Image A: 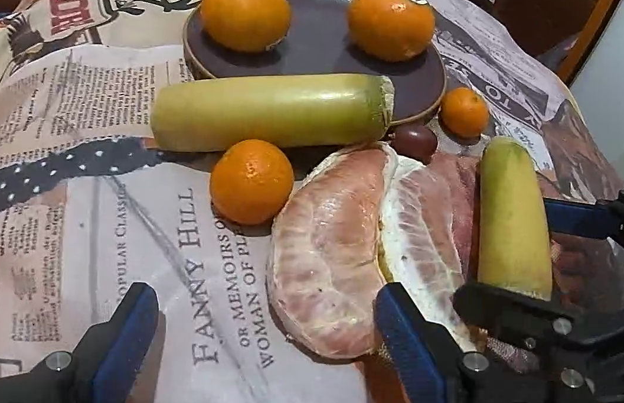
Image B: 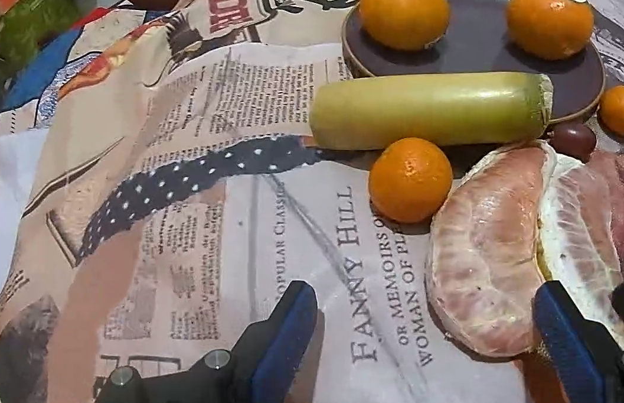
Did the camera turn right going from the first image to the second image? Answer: No.
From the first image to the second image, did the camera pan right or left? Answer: Left.
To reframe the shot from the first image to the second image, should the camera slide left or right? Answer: Left.
